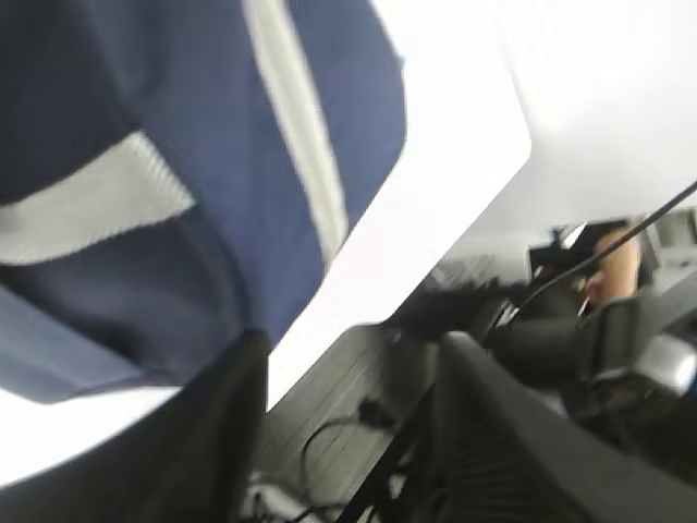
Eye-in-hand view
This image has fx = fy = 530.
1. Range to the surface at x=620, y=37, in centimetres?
Around 63.5 centimetres.
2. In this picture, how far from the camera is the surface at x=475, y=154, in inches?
Around 23.1 inches.
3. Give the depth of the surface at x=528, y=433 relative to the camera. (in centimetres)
Around 8.1 centimetres.
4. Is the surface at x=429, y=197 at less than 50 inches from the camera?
Yes.
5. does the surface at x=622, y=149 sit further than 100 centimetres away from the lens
No.
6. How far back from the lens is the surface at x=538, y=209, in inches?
Around 31.2 inches.
